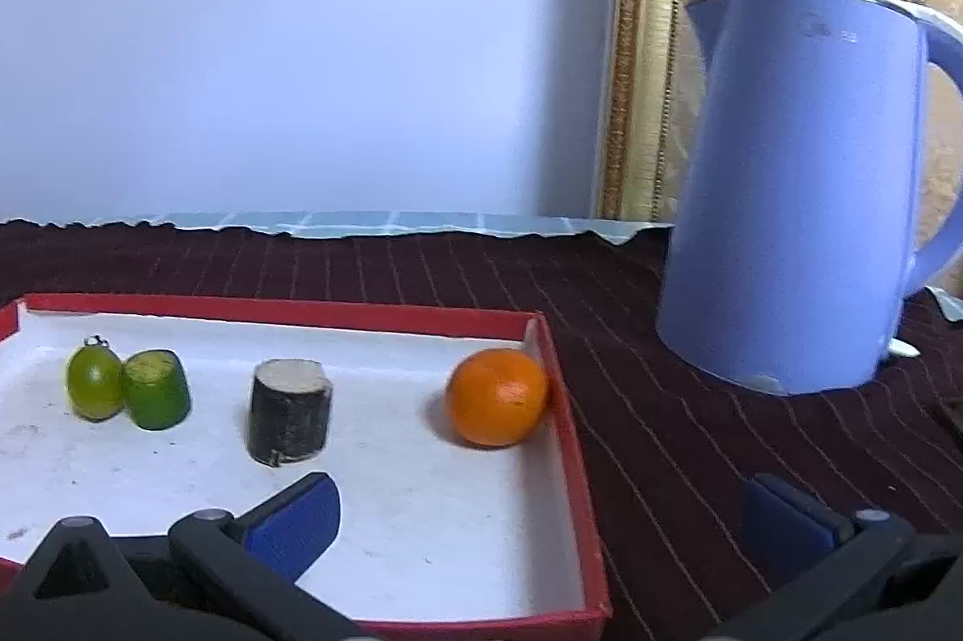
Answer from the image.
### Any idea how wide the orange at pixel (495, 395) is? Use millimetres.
41 mm wide.

